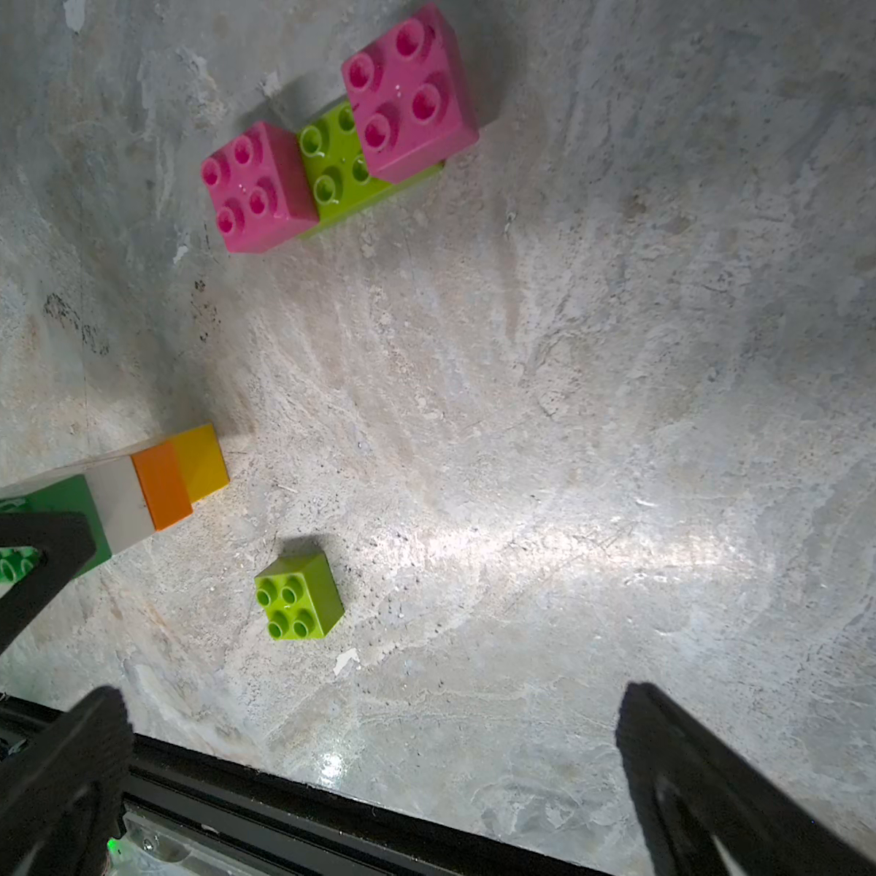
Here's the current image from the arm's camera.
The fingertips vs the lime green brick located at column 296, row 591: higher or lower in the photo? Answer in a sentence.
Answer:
In the photo, the fingertips appear lower than the lime green brick located at column 296, row 591.
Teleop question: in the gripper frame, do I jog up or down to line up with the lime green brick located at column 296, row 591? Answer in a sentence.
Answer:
In the tool frame, pointing straight at the lime green brick located at column 296, row 591 requires the gripper to move down.
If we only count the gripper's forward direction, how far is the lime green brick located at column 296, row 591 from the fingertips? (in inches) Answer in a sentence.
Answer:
The gripper's remaining advance to be level with the lime green brick located at column 296, row 591 is 4.2 in.
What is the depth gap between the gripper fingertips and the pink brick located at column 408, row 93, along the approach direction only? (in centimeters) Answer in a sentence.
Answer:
Looking down the gripper's axis, the fingertips are behind the pink brick located at column 408, row 93 by 10.7 cm.
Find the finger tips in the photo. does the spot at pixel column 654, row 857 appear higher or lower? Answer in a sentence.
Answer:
In the photo, the spot at pixel column 654, row 857 appears lower than the finger tips.
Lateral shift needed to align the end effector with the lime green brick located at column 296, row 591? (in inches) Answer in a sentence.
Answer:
Measured left/right from the fingertips, the lime green brick located at column 296, row 591 sits 1.3 in left.
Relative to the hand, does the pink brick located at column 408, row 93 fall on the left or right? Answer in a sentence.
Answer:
The pink brick located at column 408, row 93 lies to the gripper's right.
